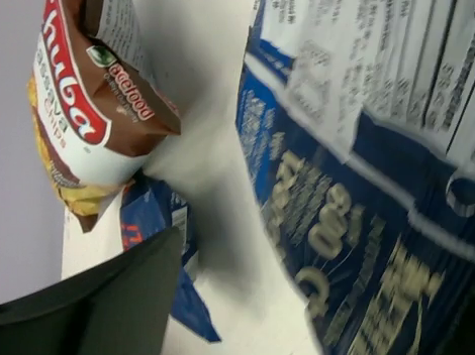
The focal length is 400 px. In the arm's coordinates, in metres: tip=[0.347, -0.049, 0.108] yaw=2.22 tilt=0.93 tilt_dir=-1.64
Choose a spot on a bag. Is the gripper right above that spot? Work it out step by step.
Bag: pixel (151, 208)
Going straight down, the gripper lands at: (409, 175)
Offset right in the picture ≈ -0.166 m
Offset up in the picture ≈ -0.047 m
Picture right, in the arm's axes = (cos(yaw), sin(yaw)) = (cos(2.22), sin(2.22)) = (-0.605, 0.797)
Picture up, in the arm's axes = (-sin(yaw), cos(yaw)) = (-0.797, -0.605)
Move = offset right · picture right + offset up · picture up = -0.166 · (-0.605, 0.797) + (-0.047) · (-0.797, -0.605) = (0.138, -0.104) m
Goal = tip + move = (0.347, -0.049) + (0.138, -0.104) = (0.485, -0.153) m
Distance to move = √(0.138² + (-0.104)²) = 0.173 m
Lined up (within 0.02 m)? 0.173 ≥ 0.02, so no
